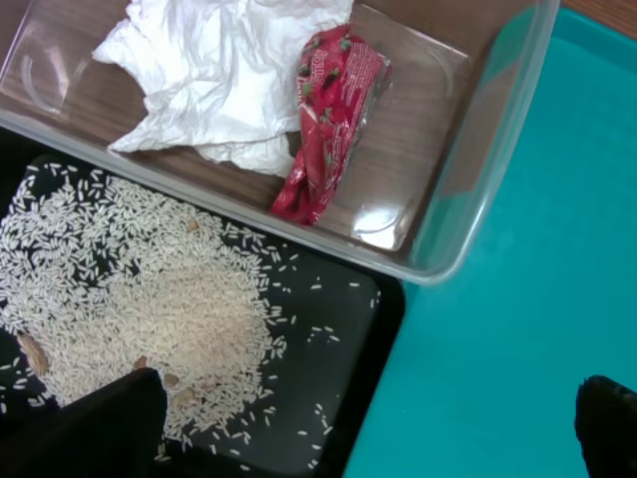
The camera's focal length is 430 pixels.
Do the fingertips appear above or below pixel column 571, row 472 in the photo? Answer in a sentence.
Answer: In the photo, the fingertips are above pixel column 571, row 472.
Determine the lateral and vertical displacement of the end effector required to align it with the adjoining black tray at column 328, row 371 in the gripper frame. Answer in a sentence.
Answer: The sideways and vertical offset from the gripper's axis to the adjoining black tray at column 328, row 371 is 3.1 centimetres to the left and 14.1 centimetres down.
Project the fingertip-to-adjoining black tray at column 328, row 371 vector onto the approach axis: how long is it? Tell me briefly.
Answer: 15.8 centimetres ahead.
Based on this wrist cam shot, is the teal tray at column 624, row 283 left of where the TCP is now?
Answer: Nope
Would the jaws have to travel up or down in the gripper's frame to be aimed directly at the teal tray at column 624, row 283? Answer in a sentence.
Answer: To aim directly at the teal tray at column 624, row 283, the end effector must shift, in its own frame, down.
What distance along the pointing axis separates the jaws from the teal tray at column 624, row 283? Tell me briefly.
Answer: 20.8 centimetres from the fingertips.
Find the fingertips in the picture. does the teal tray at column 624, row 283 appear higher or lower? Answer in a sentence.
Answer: The teal tray at column 624, row 283 is higher in the picture.
